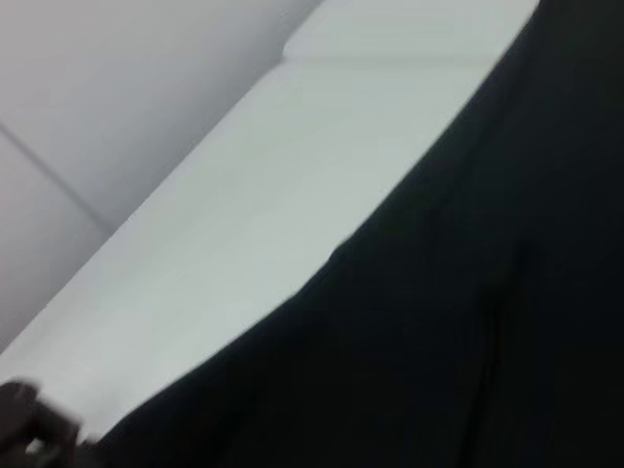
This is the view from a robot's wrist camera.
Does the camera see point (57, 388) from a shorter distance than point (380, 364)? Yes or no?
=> No.
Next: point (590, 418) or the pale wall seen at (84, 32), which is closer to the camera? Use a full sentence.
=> Comparing how far point (590, 418) and the pale wall seen at (84, 32) are from the camera, the nearer is point (590, 418).
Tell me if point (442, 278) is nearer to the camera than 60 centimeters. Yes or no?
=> Yes.
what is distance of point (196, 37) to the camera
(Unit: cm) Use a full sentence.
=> Seen from the camera, point (196, 37) lies at a depth of 87.3 centimeters.
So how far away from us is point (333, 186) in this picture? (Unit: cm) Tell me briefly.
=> Point (333, 186) is at a depth of 64.1 centimeters.
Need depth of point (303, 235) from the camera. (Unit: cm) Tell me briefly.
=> The distance from the camera to point (303, 235) is 62.2 centimeters.
